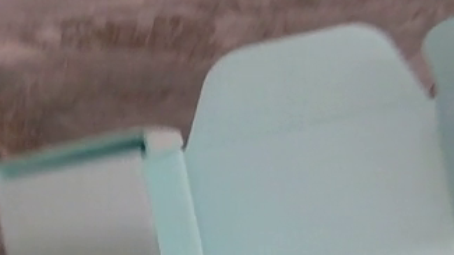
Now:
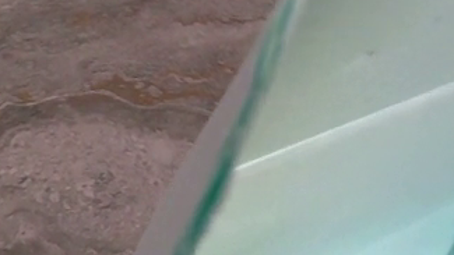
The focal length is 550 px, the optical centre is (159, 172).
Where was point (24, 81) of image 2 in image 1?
[86, 136]
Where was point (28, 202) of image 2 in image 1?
hidden
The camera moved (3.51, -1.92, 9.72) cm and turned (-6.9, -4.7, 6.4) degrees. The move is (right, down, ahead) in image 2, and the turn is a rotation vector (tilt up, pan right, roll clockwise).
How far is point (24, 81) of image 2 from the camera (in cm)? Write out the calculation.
Match in image 1: (86, 136)
Lens distortion: small
Corrected for the turn = (86, 136) rotated by (6.9, 4.7, -6.4) degrees = (123, 75)
Parallax in x = 123 - 24 = 99 px
Pixels from centre = 123 - 159 = -36 px
Depth = (focal length * move right - pixels from centre * move ahead) / parallax = (550 * 3.51 - (-36) * 9.72) / 99 = (1930.5 - (-349.92)) / 99 = 2280.42 / 99 = 23.0 cm
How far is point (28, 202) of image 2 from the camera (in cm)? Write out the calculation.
Match in image 1: hidden, so can't triangulate
Estimated depth ~ 20.5 cm
